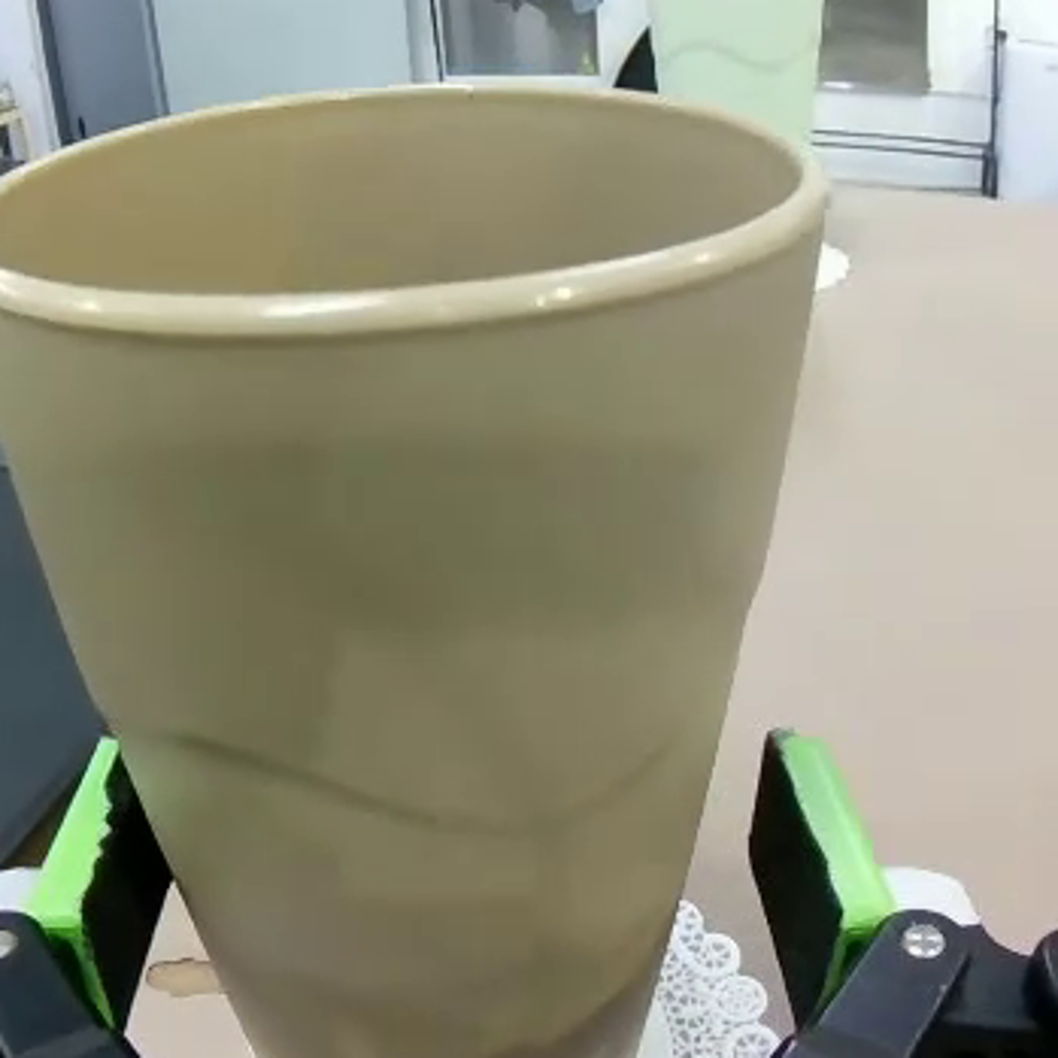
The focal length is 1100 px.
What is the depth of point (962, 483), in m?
0.338
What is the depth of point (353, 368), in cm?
6.5
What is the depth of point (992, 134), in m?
3.260
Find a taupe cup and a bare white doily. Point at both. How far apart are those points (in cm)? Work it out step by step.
Taupe cup: at (392, 395), depth ≈ 6.6 cm
Bare white doily: at (701, 1047), depth ≈ 17.8 cm
Offset across the image ≈ 12.2 cm
Depth offset = 17.8 - 6.6 = 11.2 cm
Distance = √(offset across the image² + depth offset²) = √(12.2² + 11.2²) = 16.6 cm
